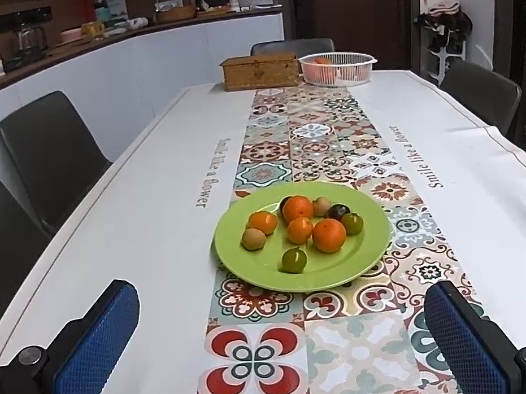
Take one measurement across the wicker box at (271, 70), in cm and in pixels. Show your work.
Real size ≈ 25.2 cm
Opposite edges: (224, 74), (298, 68)
Apparent size = √((298 - 224)² + (74 - 68)²) = 74 px
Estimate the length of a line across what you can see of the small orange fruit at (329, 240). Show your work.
Real size ≈ 4.0 cm
Opposite edges: (329, 218), (329, 253)
Apparent size = 253 - 218 = 35 px
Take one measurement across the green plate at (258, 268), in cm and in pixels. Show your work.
Real size ≈ 21.8 cm
Opposite edges: (214, 236), (390, 236)
Apparent size = 390 - 214 = 176 px
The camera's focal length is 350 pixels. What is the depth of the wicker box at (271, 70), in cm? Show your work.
Depth = focal length × real size / apparent size = 350 × 25.2 / 74 = 119.2 cm
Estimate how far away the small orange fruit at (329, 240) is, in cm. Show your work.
Depth = focal length × real size / apparent size = 350 × 4.0 / 35 = 40.0 cm
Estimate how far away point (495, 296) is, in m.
0.317
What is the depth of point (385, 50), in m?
2.419
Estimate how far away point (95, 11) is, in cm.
197.5
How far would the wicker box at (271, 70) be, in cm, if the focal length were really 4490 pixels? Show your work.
Depth = focal length × real size / apparent size = 4490 × 25.2 / 74 = 1529.0 cm
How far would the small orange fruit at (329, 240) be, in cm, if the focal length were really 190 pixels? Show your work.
Depth = focal length × real size / apparent size = 190 × 4.0 / 35 = 21.7 cm
